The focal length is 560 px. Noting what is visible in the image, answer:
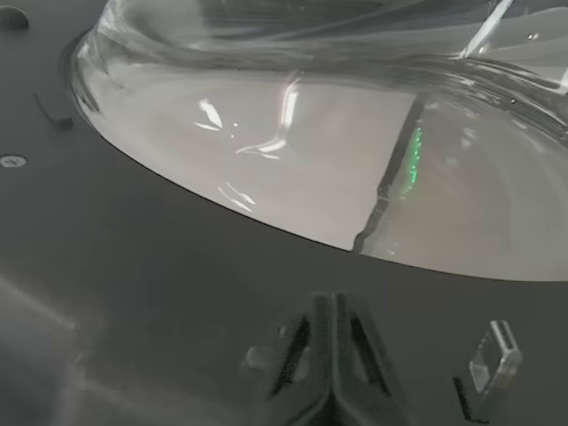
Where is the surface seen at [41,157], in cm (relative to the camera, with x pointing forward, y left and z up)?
(14.7, 6.1, 1.4)

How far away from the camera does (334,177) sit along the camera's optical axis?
0.154 meters

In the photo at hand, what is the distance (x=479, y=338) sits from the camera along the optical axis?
12.8 cm

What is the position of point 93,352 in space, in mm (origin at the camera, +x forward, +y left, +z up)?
(108, 36, -27)

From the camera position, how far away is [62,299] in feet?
0.375

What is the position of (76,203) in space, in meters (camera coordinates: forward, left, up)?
(0.137, 0.049, 0.002)

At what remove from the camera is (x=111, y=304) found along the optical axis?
0.116 m

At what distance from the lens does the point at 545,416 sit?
4.64 inches

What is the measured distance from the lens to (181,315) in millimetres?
117

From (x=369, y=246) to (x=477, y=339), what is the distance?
3.6cm

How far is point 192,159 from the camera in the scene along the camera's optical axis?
15.7 cm

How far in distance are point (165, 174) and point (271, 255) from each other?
0.042m

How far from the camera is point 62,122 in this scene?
0.160 m

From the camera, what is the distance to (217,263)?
0.130 m

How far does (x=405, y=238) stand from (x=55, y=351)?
88 millimetres
